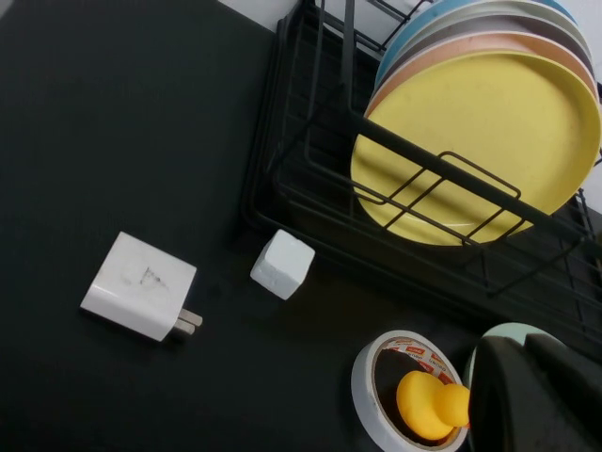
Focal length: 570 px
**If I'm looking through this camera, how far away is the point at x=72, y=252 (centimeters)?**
Approximately 37.2 centimeters

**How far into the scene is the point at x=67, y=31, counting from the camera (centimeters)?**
Approximately 48.9 centimeters

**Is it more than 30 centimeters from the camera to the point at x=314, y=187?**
Yes

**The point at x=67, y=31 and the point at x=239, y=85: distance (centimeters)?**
Approximately 16.1 centimeters

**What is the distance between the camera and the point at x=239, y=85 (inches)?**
Approximately 22.4 inches

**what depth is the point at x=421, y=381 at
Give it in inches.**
Approximately 16.6 inches

